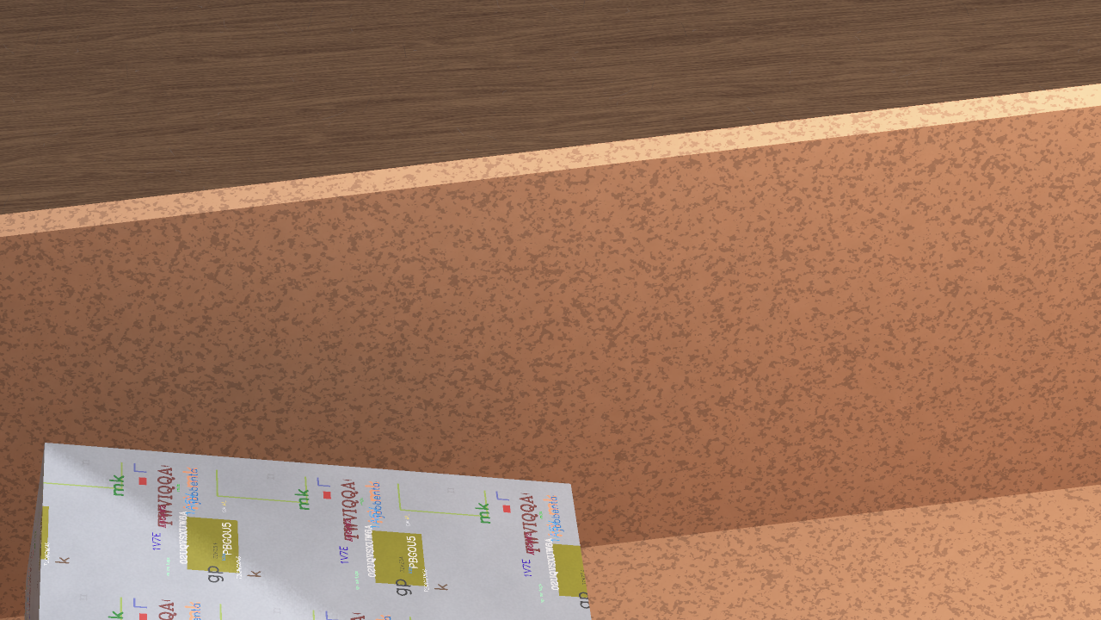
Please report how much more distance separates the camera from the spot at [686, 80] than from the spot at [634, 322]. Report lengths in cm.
184
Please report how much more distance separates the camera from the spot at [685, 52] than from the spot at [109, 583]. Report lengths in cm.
199
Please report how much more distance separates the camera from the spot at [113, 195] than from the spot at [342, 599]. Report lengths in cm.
188
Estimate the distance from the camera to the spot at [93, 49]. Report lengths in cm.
297
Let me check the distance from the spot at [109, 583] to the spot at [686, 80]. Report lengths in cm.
200
